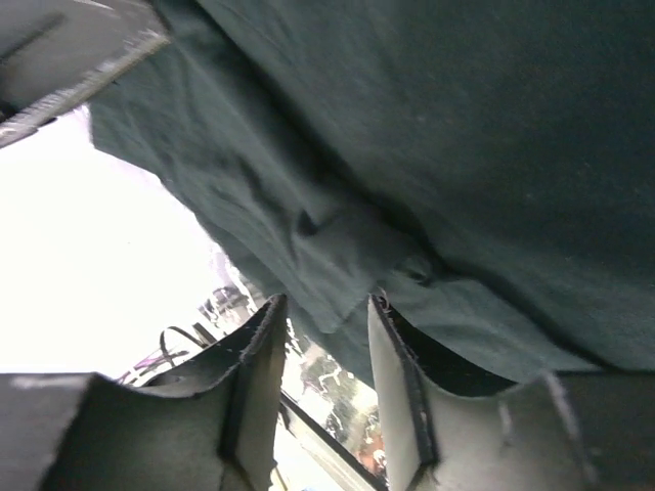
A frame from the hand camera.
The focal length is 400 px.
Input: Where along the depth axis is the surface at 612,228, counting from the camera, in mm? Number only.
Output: 97
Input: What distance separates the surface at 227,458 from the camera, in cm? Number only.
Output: 6.5
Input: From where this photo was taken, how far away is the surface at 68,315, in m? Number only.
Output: 0.674
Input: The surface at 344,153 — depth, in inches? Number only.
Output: 5.8
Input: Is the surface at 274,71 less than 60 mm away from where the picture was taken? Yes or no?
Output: no
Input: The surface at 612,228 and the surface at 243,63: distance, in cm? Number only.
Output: 13.6
